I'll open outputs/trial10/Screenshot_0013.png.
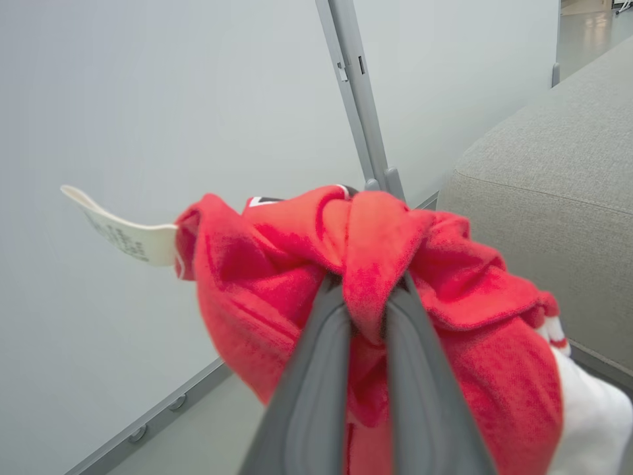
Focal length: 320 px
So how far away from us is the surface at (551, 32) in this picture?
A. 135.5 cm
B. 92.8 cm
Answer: B. 92.8 cm
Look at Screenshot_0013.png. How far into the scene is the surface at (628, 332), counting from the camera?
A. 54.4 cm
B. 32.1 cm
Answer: B. 32.1 cm
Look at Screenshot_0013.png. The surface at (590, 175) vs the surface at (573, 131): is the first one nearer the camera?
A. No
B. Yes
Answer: B. Yes
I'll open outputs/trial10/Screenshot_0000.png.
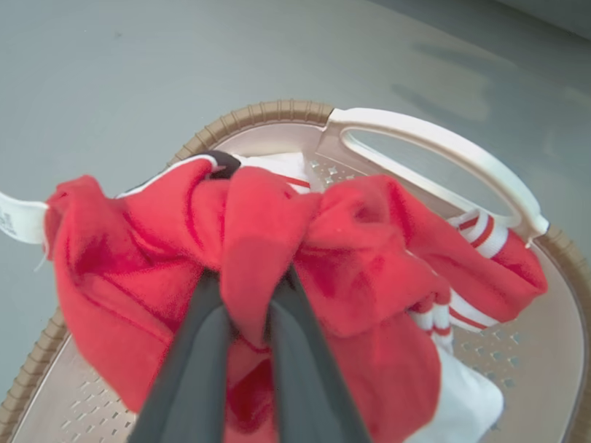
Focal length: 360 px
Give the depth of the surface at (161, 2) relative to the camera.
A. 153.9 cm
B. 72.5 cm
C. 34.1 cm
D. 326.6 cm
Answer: C. 34.1 cm
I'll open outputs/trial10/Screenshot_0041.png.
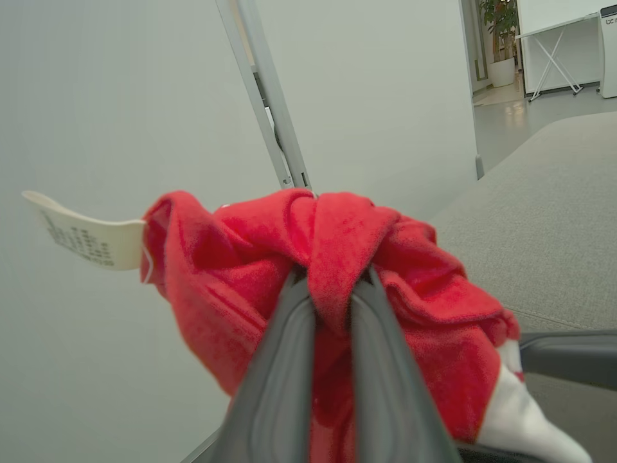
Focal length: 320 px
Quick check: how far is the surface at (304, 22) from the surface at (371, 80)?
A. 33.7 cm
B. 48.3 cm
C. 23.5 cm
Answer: C. 23.5 cm
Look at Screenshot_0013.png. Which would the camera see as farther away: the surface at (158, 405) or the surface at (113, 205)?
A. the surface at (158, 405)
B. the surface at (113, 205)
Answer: A. the surface at (158, 405)
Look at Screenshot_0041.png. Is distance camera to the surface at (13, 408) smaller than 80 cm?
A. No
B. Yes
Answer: B. Yes
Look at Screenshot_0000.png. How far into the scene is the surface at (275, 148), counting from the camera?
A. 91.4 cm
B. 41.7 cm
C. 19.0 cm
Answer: C. 19.0 cm
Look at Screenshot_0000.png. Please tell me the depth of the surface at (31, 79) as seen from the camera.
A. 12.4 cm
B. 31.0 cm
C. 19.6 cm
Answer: B. 31.0 cm
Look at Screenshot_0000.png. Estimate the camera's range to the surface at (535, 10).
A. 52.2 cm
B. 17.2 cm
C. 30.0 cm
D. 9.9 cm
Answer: C. 30.0 cm
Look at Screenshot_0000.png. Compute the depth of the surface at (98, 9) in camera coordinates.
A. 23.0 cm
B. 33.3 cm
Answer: B. 33.3 cm
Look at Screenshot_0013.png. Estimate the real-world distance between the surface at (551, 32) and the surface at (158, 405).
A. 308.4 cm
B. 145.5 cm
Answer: B. 145.5 cm
